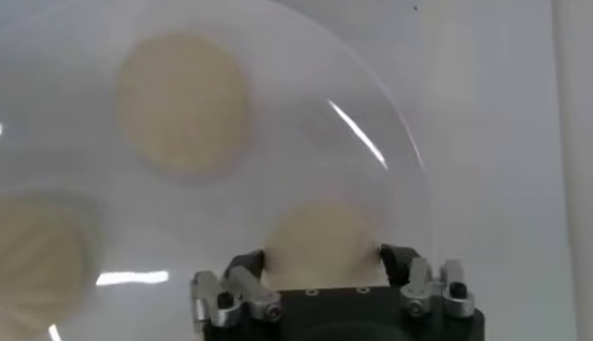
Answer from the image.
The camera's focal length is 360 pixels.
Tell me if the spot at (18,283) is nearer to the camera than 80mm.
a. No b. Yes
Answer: a.
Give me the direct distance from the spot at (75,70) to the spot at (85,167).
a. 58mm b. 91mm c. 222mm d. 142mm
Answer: a.
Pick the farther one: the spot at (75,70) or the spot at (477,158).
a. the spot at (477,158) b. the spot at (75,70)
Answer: a.
